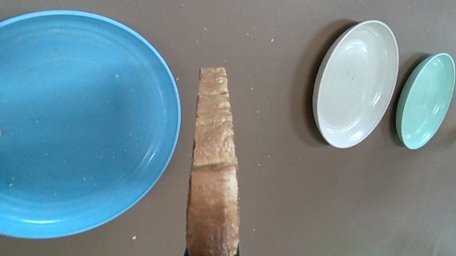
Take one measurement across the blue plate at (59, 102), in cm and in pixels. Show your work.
Physical size ≈ 19.4 cm
Edge pixels: (58, 11), (58, 236)
Size in the image = 236 - 11 = 225 px
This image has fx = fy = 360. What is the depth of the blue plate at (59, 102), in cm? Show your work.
Distance = focal length · physical size / size in the image = 360 · 19.4 / 225 = 31.0 cm
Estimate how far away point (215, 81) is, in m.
0.201
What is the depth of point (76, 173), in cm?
32.9
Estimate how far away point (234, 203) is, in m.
0.127
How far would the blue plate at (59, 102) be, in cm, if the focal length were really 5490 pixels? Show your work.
Distance = focal length · physical size / size in the image = 5490 · 19.4 / 225 = 473.4 cm
